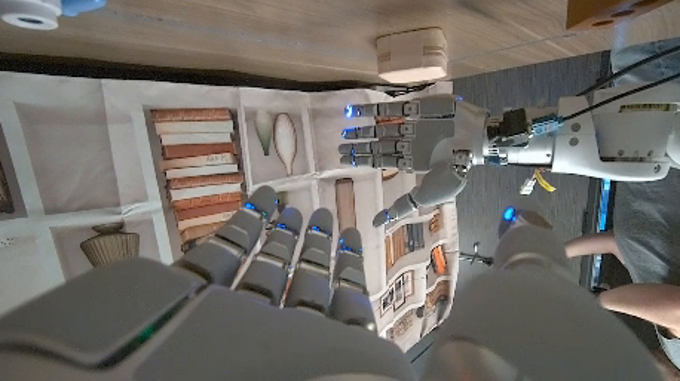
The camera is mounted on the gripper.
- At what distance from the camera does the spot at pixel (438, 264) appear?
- About 1209 mm.
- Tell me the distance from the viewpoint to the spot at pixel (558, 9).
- About 418 mm.
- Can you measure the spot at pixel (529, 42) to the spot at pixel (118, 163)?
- About 695 mm.
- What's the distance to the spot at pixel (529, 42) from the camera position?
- About 560 mm.
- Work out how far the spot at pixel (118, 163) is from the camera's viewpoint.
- About 558 mm.
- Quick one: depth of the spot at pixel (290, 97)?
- About 766 mm.
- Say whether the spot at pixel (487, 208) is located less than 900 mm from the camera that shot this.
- No.
